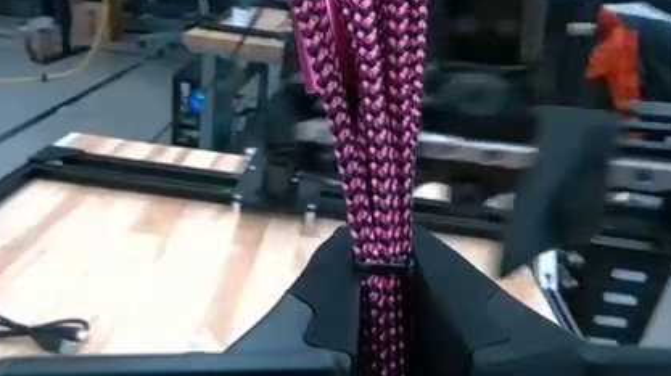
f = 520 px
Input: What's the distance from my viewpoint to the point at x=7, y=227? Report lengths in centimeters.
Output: I'd estimate 63.7 centimeters.
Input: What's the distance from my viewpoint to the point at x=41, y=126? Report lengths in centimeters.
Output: I'd estimate 291.9 centimeters.
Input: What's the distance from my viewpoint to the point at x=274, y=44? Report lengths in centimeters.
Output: I'd estimate 193.4 centimeters.
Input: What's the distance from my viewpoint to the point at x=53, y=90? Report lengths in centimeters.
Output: I'd estimate 347.3 centimeters.
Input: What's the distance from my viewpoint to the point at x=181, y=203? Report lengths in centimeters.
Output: I'd estimate 75.3 centimeters.
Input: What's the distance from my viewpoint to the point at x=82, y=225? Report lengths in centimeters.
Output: I'd estimate 66.5 centimeters.
